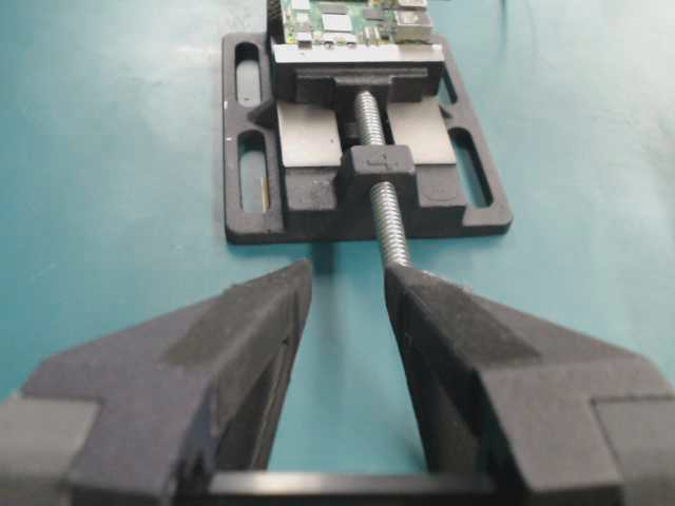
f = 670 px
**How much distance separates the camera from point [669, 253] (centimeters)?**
39.6 centimeters or so.

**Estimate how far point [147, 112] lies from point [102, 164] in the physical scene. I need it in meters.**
0.055 meters

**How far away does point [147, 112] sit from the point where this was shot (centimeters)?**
It's 44.1 centimeters away.

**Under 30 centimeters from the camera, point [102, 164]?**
no

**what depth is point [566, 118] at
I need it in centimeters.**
Roughly 47.1 centimeters from the viewpoint.

